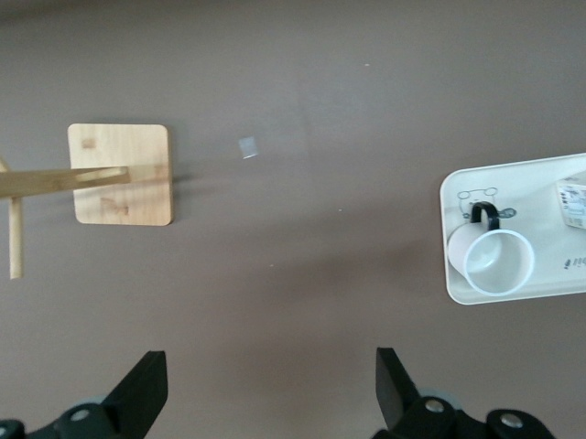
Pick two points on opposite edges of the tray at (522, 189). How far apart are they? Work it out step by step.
Physical size ≈ 21.9 cm
Edges: (509, 164), (524, 298)
Size in the image = √((524 − 509)² + (298 − 164)²) = 135 px
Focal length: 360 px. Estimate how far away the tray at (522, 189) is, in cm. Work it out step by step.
Depth = focal length × physical size / size in the image = 360 × 21.9 / 135 = 58.4 cm
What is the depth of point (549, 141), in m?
0.527
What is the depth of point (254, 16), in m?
0.520
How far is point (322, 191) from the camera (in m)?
0.560
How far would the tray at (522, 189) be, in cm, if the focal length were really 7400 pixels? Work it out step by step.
Depth = focal length × physical size / size in the image = 7400 × 21.9 / 135 = 1200.4 cm
